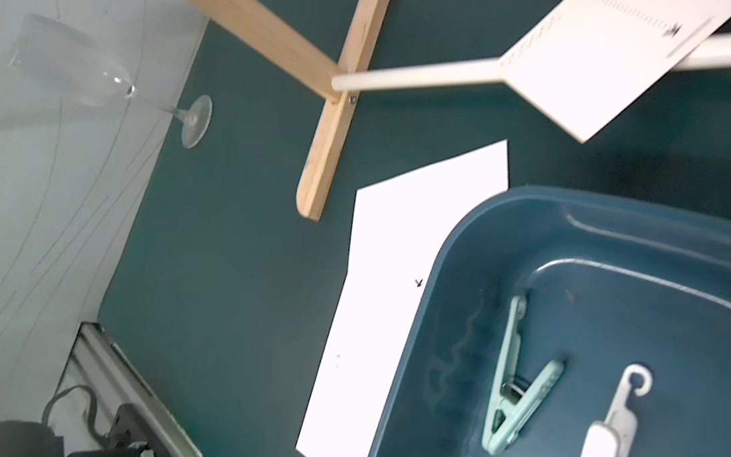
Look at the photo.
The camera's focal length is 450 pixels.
Camera-to-spot at column 585, row 320 range? Roughly is fine. Don't use digits. Answer: Twenty-two centimetres.
I need the actual distance from the spot at column 585, row 320 to the spot at column 463, row 271, not the on-screen one. Roughly is fine. Don't use digits. Answer: Seven centimetres.
How far away does the spot at column 463, row 271 sit from the point where this was shot? Roughly is fine. Don't use digits. Answer: Twenty-three centimetres.
